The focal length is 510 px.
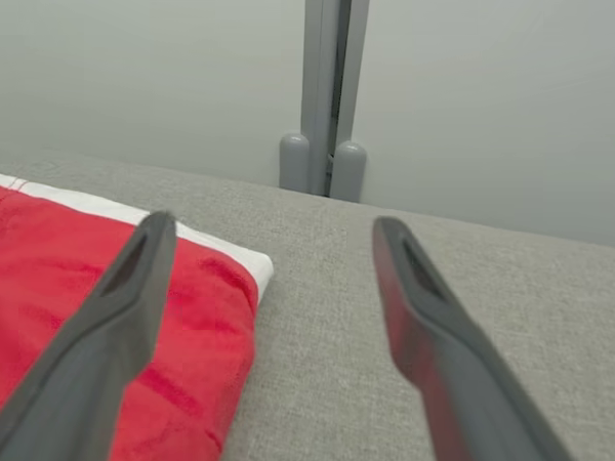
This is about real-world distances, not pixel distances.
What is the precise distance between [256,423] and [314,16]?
43.5 cm

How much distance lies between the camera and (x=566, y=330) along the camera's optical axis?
27.3cm

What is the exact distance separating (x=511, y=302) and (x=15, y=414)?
10.60 inches

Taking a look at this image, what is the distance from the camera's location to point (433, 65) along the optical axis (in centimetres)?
52.4

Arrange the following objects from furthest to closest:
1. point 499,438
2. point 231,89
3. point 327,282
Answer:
1. point 231,89
2. point 327,282
3. point 499,438

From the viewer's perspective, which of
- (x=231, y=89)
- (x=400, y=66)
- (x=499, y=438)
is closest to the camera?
(x=499, y=438)

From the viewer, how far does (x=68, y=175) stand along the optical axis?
1.180ft

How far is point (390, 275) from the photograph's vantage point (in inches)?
3.65

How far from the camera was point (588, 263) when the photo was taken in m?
0.32

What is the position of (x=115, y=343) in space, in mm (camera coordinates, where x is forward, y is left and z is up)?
(76, 29, -17)

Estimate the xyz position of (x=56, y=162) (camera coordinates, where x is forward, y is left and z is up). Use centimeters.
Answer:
(37.7, 19.6, 5.4)

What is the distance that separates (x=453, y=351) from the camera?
76 mm

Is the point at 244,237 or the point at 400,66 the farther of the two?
the point at 400,66

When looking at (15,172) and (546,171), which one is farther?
(546,171)

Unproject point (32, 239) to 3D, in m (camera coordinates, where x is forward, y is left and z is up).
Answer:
(0.218, 0.124, -0.004)

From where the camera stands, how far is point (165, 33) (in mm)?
567

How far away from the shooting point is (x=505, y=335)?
0.27 meters

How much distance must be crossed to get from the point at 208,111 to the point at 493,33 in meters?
0.34

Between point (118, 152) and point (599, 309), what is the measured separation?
626 millimetres

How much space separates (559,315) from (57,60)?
2.102 feet

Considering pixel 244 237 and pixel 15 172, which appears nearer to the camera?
pixel 244 237

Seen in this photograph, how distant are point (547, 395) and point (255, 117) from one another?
1.542 ft

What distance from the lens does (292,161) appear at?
0.63 meters
